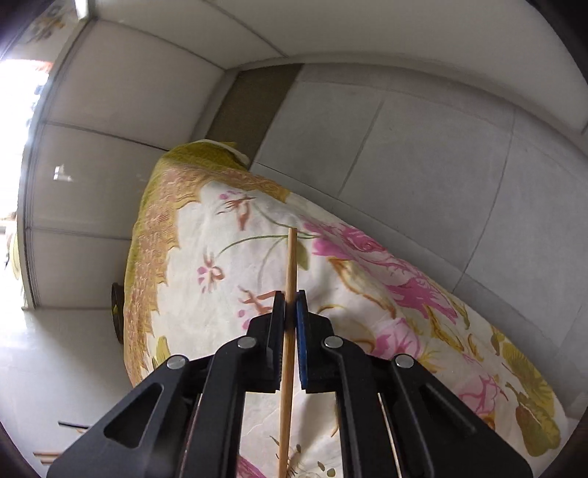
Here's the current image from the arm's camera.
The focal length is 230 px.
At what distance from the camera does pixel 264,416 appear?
14.0 centimeters

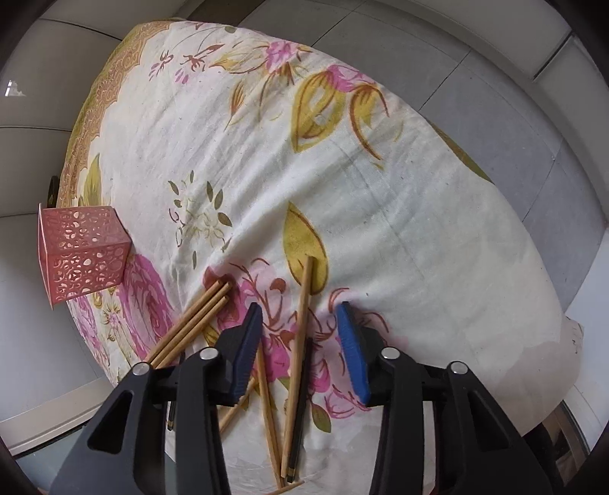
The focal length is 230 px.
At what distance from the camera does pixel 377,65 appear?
35.9 centimeters

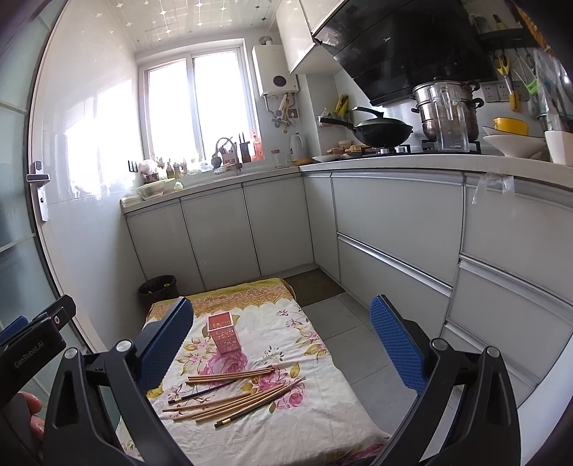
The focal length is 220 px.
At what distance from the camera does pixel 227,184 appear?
131.7 centimeters

